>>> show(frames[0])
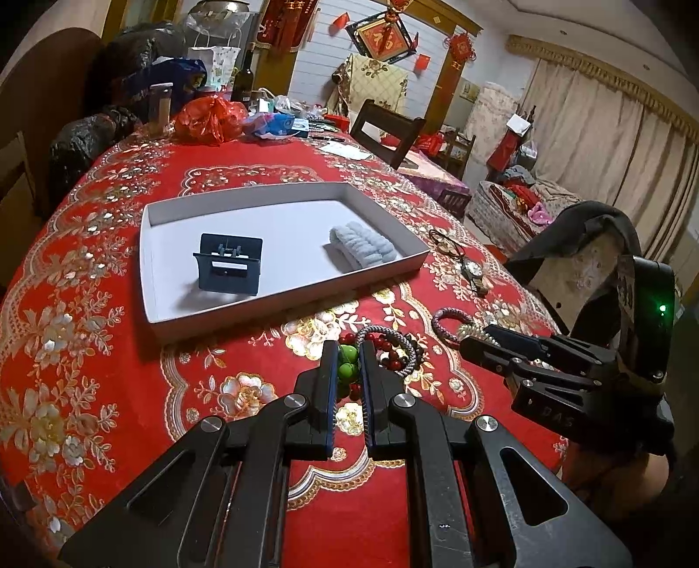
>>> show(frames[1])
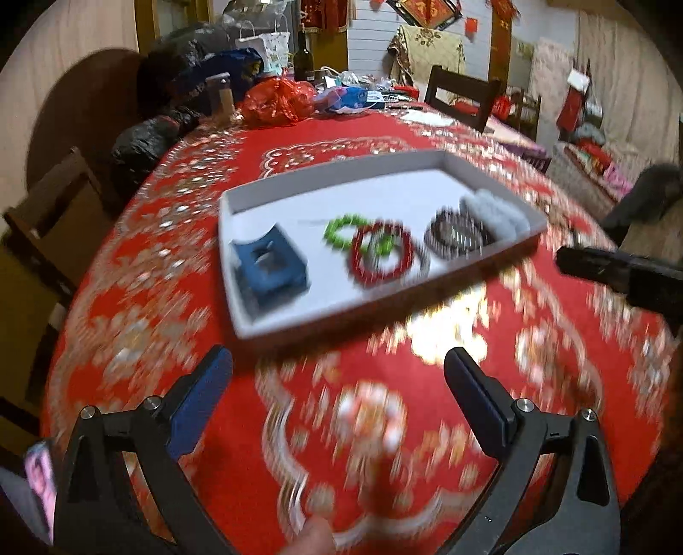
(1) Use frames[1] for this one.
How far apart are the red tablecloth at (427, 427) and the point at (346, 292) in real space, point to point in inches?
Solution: 4.8
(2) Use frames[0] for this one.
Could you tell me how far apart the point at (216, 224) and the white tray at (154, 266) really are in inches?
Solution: 4.3
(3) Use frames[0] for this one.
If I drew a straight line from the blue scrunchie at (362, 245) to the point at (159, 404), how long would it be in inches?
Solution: 10.4
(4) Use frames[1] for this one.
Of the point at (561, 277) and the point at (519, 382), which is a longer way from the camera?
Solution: point at (561, 277)
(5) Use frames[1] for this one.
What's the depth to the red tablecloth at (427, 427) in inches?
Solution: 5.6
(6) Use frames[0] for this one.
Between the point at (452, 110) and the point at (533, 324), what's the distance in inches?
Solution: 147.6
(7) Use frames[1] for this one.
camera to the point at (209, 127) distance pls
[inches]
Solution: 26.4
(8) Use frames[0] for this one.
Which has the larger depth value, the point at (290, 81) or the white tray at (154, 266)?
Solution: point at (290, 81)
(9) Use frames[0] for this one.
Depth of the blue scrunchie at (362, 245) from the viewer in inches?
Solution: 12.3
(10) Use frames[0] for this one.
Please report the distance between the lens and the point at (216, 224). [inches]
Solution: 13.0
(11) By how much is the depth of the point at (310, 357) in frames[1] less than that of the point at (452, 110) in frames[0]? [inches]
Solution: 107.6
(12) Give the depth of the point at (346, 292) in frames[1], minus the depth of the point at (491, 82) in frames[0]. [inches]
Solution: -89.8
